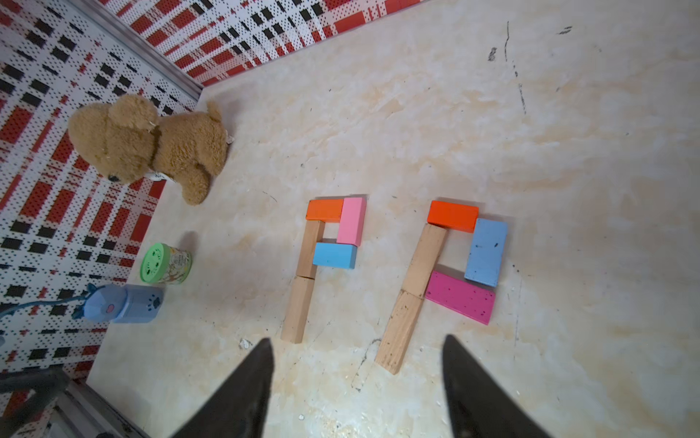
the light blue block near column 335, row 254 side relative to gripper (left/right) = left
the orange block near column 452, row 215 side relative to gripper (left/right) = right
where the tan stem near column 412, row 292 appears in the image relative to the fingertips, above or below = above
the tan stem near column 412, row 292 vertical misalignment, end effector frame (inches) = down: 3.9
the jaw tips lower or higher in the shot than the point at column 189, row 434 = higher
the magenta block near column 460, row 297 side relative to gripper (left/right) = right
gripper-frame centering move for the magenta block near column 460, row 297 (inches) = right: 4.2, down: 3.5
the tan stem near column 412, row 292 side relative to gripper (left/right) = right
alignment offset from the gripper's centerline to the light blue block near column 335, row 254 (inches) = left: 0.9, down: 3.9
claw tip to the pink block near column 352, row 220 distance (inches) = 9.2
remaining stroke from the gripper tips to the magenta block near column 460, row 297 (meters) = 0.122
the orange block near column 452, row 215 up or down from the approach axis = down
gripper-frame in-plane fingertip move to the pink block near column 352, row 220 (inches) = left: 0.1, down: 2.5
